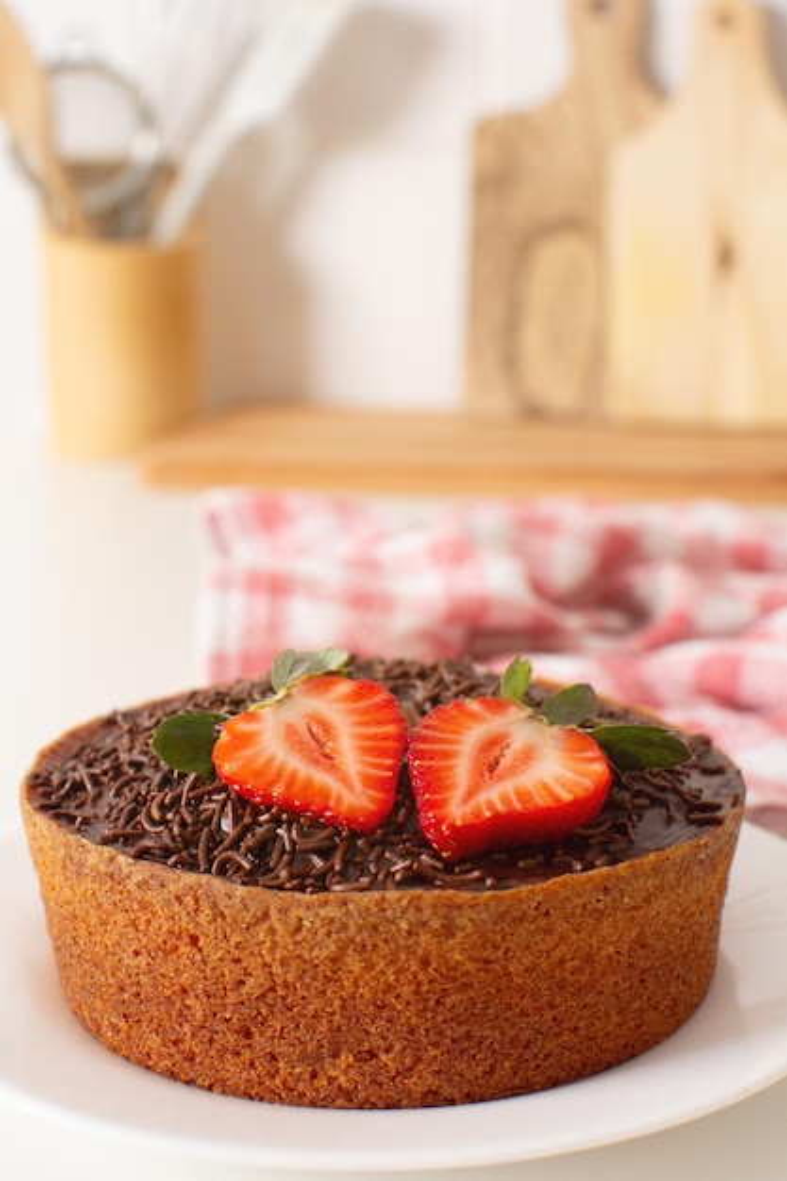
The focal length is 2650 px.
The true width of the strawberry half located at x=502, y=776 is 35mm.
Looking through the camera, the green mint leaf located at x=640, y=746 is about 651mm away.
From where the picture was taken, the round sponge cake located at x=368, y=921 is about 607mm away.
The estimated depth of the strawberry half located at x=502, y=776 from the camera is 626mm.
In the real world, the longest dimension of the round sponge cake located at x=368, y=921 is about 157mm.
